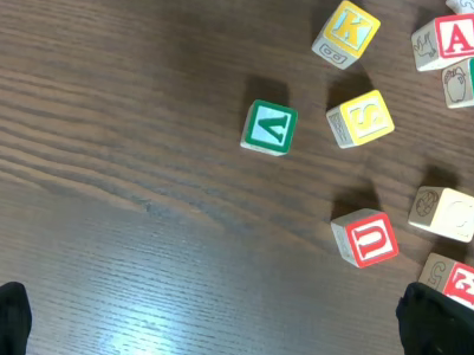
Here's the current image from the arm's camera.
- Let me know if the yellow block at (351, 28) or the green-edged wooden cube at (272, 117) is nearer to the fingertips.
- the green-edged wooden cube
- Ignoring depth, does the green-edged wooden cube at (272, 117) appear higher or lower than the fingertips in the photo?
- higher
